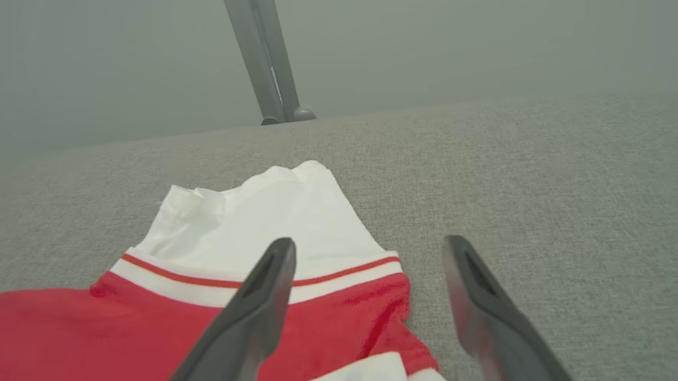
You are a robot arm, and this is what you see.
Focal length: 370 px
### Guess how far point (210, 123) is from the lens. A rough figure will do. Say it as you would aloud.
Twenty-six inches

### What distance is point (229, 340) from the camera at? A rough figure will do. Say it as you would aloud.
Three inches

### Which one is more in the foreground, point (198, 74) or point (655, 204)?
Point (655, 204)

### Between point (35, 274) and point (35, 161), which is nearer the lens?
Point (35, 274)

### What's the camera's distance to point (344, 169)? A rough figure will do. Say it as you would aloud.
Eleven inches

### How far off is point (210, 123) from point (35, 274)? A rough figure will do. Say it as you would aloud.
Eighteen inches

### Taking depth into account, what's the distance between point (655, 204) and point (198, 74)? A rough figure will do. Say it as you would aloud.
Twenty-three inches

